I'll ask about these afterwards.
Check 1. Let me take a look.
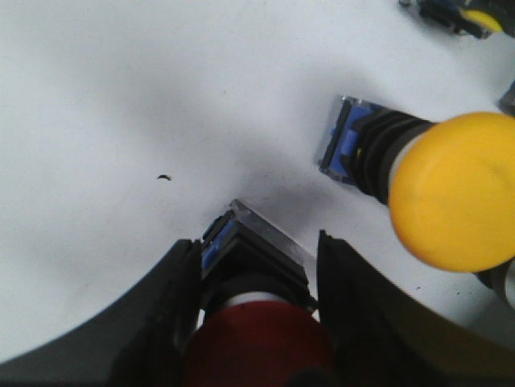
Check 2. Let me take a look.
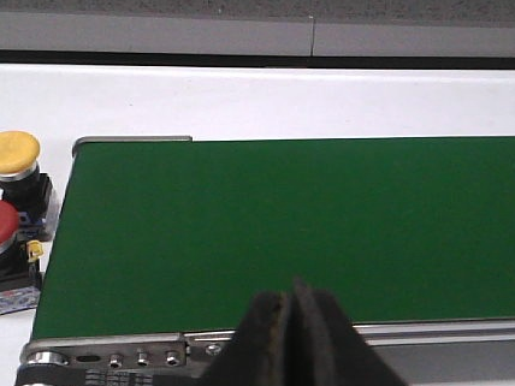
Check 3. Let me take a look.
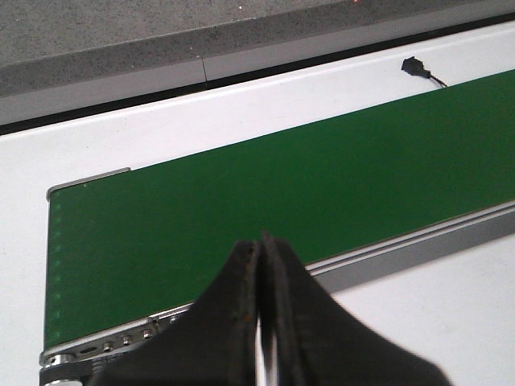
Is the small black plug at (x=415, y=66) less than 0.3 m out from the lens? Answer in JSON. {"value": false}
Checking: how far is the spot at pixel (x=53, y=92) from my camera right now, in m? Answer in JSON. {"value_m": 0.507}
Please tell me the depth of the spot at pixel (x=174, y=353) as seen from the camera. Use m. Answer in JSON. {"value_m": 0.062}
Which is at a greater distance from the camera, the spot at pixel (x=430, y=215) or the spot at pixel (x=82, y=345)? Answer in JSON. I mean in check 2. {"value": "spot at pixel (x=430, y=215)"}
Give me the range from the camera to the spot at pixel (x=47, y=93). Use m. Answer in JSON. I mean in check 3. {"value_m": 0.507}
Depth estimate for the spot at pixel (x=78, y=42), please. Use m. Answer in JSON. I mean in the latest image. {"value_m": 0.481}
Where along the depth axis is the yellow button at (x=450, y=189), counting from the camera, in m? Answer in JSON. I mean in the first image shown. {"value_m": 0.087}
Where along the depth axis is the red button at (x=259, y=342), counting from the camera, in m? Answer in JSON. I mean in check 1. {"value_m": 0.089}
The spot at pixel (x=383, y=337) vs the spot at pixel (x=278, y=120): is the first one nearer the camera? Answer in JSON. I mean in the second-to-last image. {"value": true}
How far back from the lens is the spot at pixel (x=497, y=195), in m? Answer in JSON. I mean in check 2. {"value_m": 0.379}
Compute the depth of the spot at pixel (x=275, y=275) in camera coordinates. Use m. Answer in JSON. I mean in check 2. {"value_m": 0.335}
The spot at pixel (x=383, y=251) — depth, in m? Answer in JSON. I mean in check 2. {"value_m": 0.347}
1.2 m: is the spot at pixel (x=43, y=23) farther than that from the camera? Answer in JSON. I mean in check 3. {"value": false}
